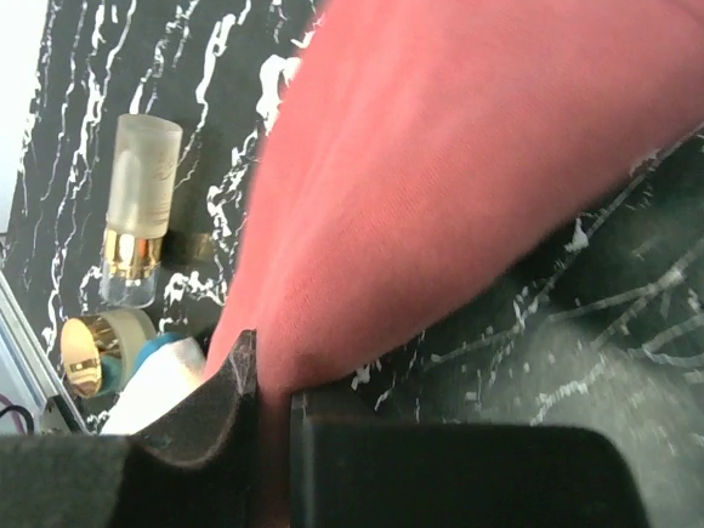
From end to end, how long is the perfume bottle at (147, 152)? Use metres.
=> 0.127 m.
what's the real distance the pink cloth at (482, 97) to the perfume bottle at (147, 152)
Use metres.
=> 0.216 m.
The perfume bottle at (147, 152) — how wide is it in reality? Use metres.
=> 0.036 m.
